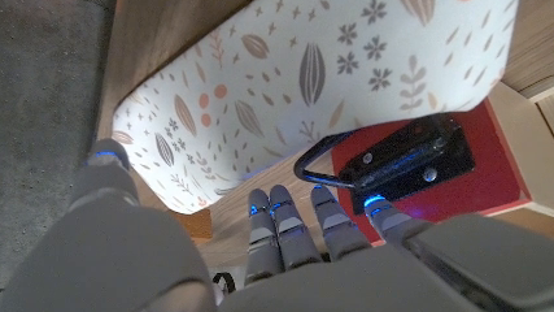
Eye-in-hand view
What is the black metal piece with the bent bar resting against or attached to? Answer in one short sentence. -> It is on a flat red surface.
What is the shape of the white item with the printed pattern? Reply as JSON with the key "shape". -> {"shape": "long rectangle with rounded corners"}
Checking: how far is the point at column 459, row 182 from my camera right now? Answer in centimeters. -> 18.6 cm
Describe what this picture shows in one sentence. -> A grey robotic hand with glowing blue lights reaches towards a white, leaf-patterned item and a black metal fitting on a red panel, with wood surfaces around them.
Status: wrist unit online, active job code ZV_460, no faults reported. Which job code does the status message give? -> ZV_460
